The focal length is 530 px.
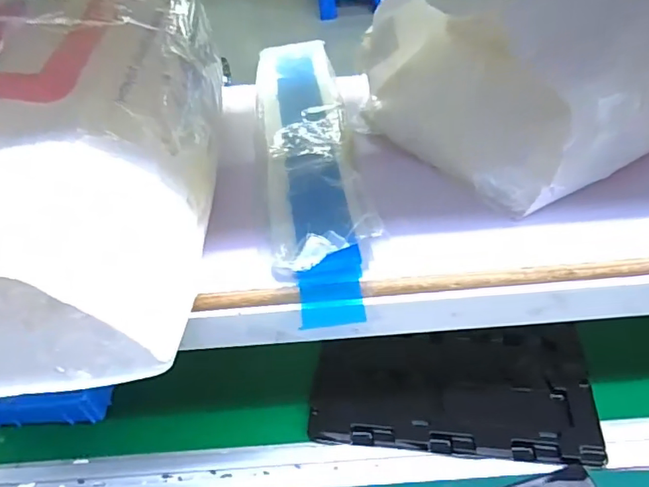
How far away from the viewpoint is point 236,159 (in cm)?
44.4

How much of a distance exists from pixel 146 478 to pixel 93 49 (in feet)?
1.299

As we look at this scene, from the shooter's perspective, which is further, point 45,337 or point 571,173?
point 571,173

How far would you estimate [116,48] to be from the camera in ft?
1.095

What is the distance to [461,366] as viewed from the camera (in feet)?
1.834

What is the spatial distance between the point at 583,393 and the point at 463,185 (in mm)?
267

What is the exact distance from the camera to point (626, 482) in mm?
479

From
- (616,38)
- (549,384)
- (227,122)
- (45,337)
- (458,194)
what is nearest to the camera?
(45,337)

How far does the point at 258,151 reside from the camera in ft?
1.496

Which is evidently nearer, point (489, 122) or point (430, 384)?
point (489, 122)

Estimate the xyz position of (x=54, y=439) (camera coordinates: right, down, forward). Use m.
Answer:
(-0.281, 0.205, 0.551)

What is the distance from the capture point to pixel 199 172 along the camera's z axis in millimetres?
356

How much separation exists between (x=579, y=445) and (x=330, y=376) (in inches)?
9.65

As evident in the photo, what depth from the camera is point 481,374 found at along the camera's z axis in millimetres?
551

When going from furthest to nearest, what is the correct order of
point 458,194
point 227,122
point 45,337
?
point 227,122, point 458,194, point 45,337

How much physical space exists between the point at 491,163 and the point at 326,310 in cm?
16.4

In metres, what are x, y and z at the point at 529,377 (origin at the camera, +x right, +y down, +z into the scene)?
(0.210, 0.137, 0.541)

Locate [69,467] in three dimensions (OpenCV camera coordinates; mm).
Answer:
(-252, 222, 522)

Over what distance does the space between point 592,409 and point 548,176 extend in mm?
280

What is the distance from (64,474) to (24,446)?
0.223 ft

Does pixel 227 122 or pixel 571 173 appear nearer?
pixel 571 173

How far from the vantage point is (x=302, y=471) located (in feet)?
1.670

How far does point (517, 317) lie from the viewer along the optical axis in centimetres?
38.6
